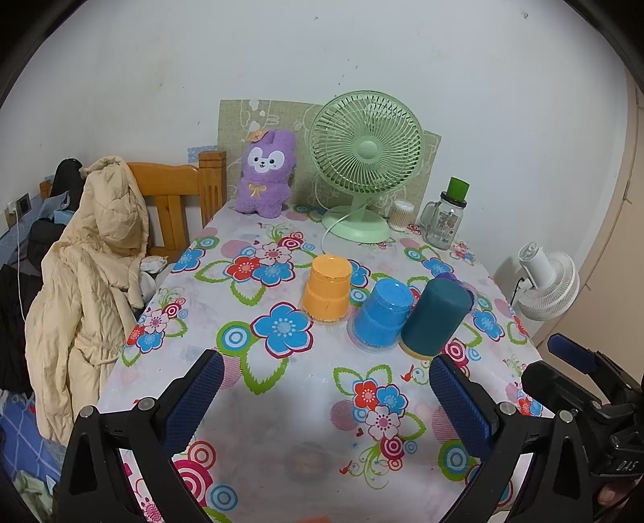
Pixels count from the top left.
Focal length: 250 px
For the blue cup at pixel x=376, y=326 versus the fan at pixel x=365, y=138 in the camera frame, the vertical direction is down.
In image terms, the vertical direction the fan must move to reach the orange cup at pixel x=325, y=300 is down.
